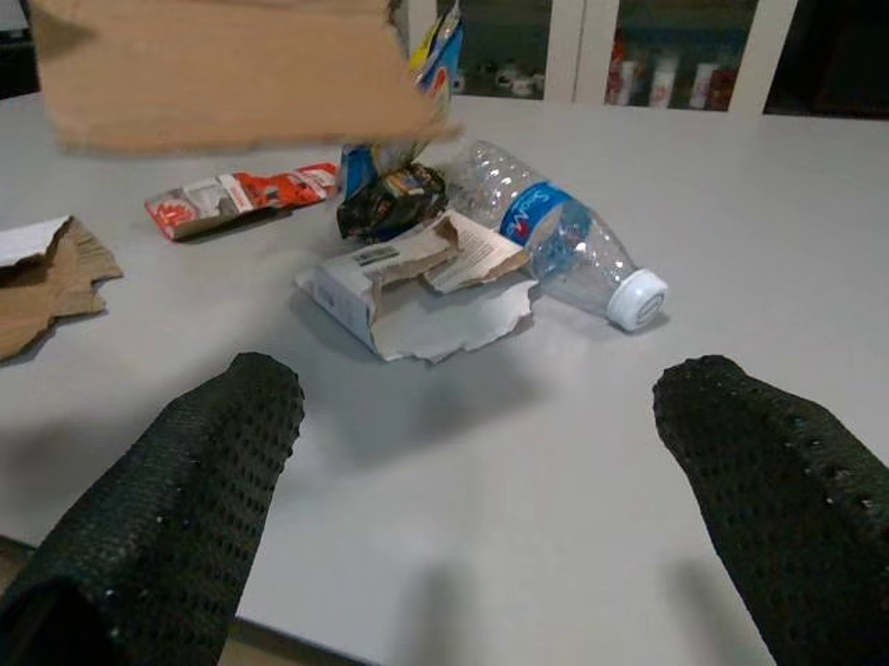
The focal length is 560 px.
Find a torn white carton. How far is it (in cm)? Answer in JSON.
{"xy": [434, 292], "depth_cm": 30.7}
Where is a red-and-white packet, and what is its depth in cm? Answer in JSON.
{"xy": [192, 208], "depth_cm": 39.0}
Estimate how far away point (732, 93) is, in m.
1.008
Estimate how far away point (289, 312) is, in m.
0.300
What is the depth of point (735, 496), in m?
0.081
